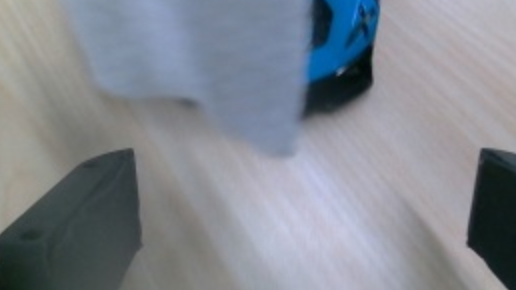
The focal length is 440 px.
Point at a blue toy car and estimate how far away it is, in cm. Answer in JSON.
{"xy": [347, 9], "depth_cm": 12.5}
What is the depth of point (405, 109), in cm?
13.6
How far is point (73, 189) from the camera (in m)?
0.07
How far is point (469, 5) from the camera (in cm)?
16.0
